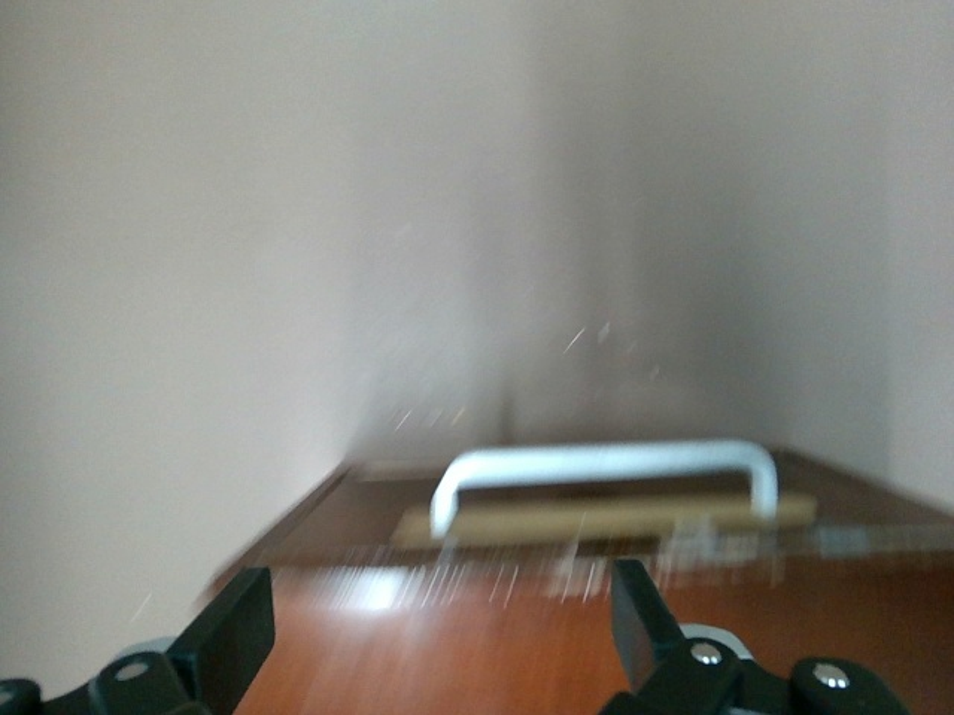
<question>how far forward along the approach axis is the handle at (x=605, y=466) relative to the finger tips
[cm]</question>
<answer>13.5</answer>
<question>Which way should I jog the tool to line it up with the handle at (x=605, y=466), left or right?</question>
<answer>right</answer>
